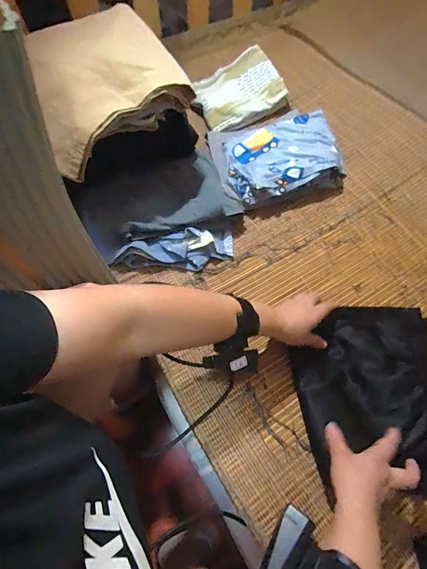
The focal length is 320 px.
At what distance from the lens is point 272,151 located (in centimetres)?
63.9

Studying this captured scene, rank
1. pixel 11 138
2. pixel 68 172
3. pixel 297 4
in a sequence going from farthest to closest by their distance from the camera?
1. pixel 297 4
2. pixel 68 172
3. pixel 11 138

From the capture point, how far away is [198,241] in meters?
0.562

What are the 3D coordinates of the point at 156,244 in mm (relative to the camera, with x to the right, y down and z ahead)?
(-98, -69, 552)

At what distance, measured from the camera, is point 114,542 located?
0.826 ft

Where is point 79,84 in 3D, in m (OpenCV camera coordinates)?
(-0.191, -0.286, 0.454)

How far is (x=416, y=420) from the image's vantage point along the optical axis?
45.0 cm

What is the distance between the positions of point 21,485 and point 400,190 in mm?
742

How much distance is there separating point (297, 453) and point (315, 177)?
47.8 centimetres

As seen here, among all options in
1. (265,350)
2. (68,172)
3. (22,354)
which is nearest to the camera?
(22,354)

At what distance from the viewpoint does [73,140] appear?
1.453 ft

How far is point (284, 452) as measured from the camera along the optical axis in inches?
17.74

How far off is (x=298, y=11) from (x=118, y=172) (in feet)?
2.481

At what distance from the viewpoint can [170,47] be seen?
805 millimetres

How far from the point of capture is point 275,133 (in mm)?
658

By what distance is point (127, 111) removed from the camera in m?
0.443

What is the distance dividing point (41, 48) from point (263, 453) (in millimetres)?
707

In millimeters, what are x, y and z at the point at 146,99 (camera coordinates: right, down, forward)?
(-93, -259, 446)

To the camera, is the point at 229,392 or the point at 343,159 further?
the point at 343,159

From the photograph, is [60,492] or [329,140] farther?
[329,140]

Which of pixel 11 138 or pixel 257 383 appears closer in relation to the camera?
pixel 11 138

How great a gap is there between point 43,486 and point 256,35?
1090 millimetres

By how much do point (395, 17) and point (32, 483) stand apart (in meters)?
1.364
